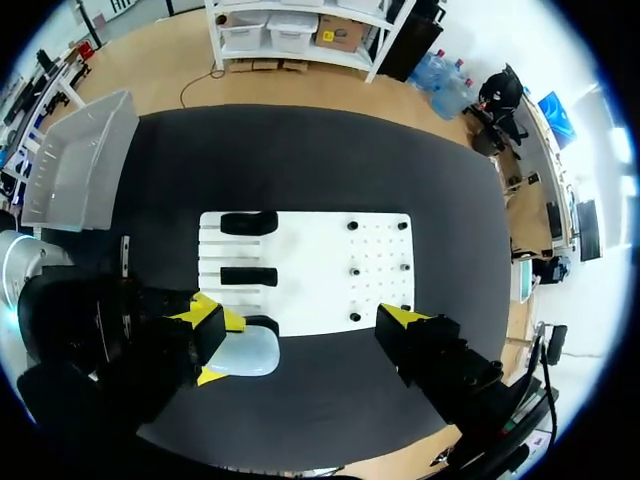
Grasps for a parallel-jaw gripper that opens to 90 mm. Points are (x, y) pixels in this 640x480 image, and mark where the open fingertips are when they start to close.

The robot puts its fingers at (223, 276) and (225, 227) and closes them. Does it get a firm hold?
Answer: No

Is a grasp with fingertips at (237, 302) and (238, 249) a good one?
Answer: Yes

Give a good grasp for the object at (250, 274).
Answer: [[249, 258], [250, 293]]

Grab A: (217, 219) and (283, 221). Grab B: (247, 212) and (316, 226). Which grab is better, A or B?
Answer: A

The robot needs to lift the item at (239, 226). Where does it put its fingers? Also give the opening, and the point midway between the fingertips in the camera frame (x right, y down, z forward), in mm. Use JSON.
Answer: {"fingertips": [[249, 246], [250, 207]], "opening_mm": 47, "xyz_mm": [-69, -8, 248]}

